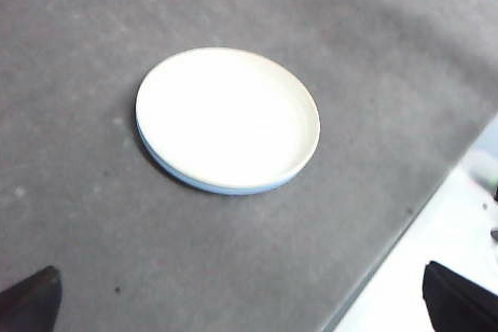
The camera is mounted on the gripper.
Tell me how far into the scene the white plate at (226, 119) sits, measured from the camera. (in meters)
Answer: ~0.560 meters
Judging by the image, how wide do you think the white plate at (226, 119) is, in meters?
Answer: ~0.208 meters
